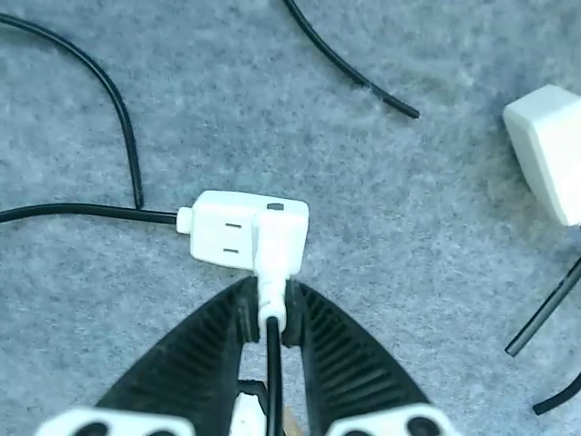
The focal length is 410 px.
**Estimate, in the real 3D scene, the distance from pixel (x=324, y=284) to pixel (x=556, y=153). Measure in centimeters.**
11.2 centimeters.

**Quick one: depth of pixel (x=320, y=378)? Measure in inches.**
3.6 inches.

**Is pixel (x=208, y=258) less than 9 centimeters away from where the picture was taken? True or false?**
False.

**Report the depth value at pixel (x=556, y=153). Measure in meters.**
0.143 meters.

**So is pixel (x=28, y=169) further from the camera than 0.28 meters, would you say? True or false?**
False.

